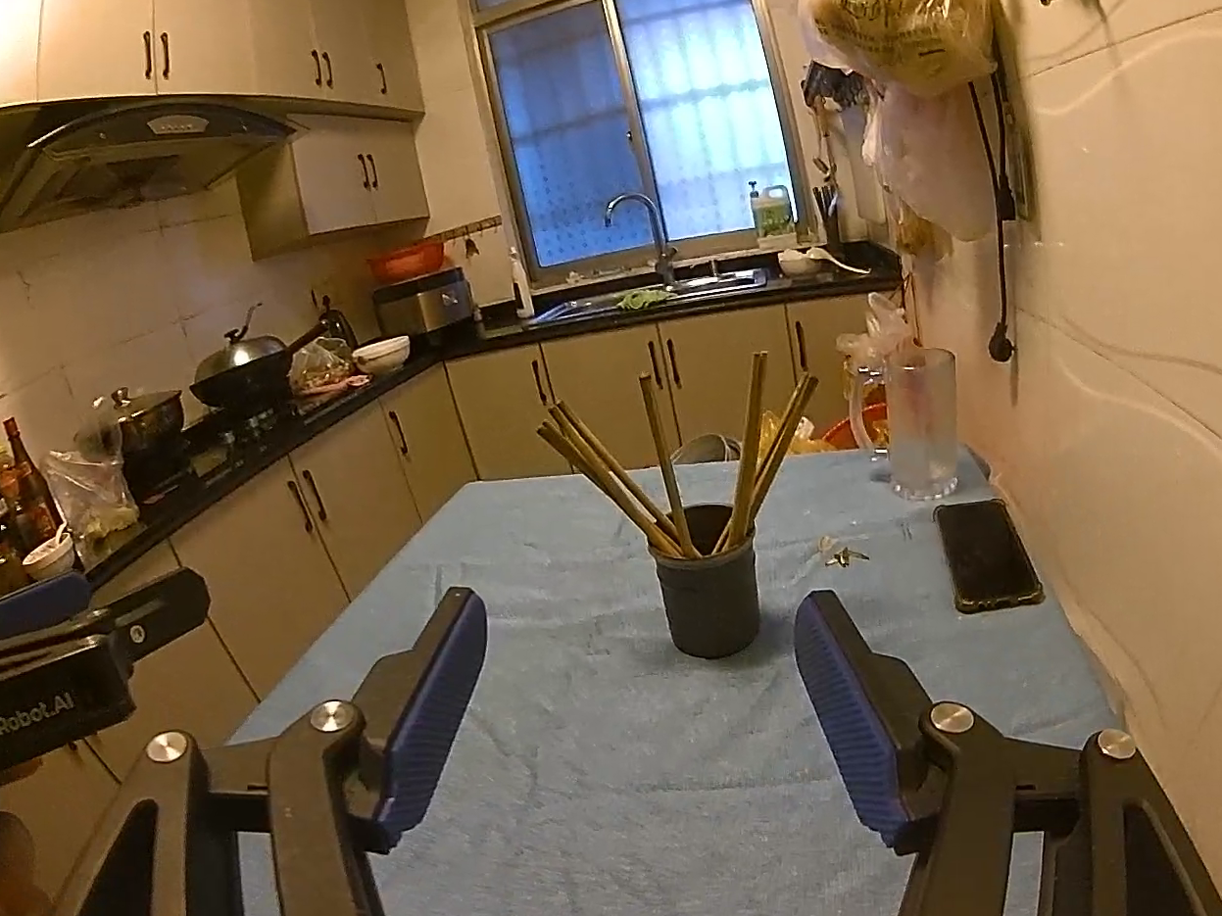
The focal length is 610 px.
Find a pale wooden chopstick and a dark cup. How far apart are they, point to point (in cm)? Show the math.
Pale wooden chopstick: pixel (585, 460), depth: about 42.3 cm
Dark cup: pixel (710, 594), depth: about 42.6 cm
Difference in the image plane: about 13.2 cm
Depth difference = 42.6 - 42.3 = 0.3 cm
Straight-line distance = sqrt(difference in the image plane^2 + depth difference^2) = sqrt(13.2^2 + 0.3^2) = 13.2 cm
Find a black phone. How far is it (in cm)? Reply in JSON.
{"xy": [994, 571], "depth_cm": 44.4}
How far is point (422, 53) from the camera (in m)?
1.98
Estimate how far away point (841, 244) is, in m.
1.86
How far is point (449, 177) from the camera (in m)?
2.17
